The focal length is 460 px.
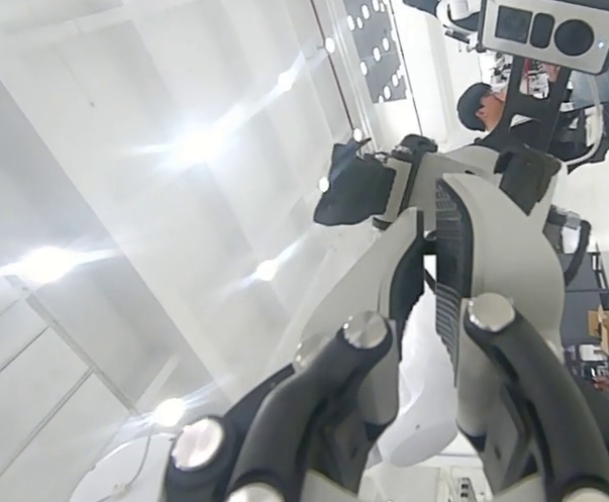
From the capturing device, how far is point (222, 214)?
5.619 meters

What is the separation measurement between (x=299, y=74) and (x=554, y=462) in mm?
6567

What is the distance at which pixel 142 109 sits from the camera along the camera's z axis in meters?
5.158

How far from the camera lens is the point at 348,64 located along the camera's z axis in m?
6.471

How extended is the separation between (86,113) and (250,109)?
1608mm

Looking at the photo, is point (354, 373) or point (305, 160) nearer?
point (354, 373)

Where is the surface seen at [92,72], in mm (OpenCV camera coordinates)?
(-1970, -1790, 4959)

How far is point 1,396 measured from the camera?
5088mm

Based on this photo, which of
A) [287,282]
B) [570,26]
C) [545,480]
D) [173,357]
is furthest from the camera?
[287,282]

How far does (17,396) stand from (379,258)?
5.788m

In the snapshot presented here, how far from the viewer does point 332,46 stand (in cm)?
649.6

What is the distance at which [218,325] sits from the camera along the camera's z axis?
5.586m

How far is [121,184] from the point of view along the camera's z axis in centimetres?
484.4

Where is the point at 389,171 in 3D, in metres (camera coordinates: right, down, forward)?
(0.042, -0.039, 0.213)

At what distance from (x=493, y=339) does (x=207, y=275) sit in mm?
5520

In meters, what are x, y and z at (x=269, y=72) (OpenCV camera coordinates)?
(-0.403, -2.309, 5.865)

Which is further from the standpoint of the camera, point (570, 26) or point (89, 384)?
point (89, 384)

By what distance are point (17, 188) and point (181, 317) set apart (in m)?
1.911

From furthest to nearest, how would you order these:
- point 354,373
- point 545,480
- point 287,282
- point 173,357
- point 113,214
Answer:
1. point 287,282
2. point 173,357
3. point 113,214
4. point 354,373
5. point 545,480

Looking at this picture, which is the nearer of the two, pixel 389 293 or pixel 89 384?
pixel 389 293

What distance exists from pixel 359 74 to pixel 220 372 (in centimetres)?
439.4

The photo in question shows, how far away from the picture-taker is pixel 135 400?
571.1cm

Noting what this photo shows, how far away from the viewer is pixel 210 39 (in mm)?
5354
